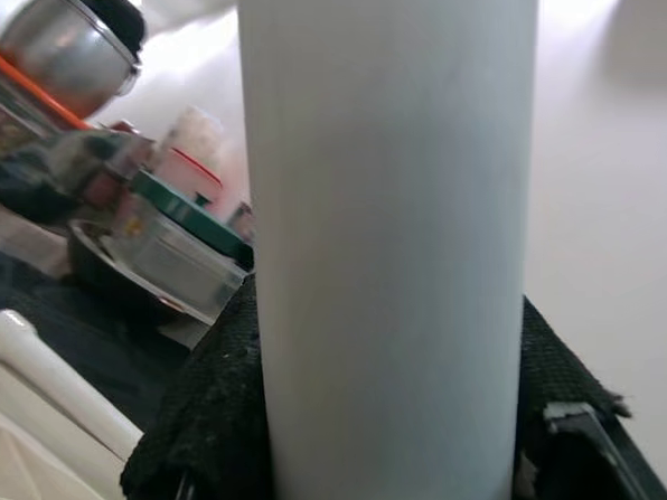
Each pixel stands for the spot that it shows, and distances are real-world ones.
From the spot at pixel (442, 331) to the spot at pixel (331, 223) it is 2 cm.
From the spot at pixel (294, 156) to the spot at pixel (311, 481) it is 4 cm.
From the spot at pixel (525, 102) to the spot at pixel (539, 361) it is 4 cm.
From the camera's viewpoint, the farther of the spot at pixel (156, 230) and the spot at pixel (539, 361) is the spot at pixel (156, 230).
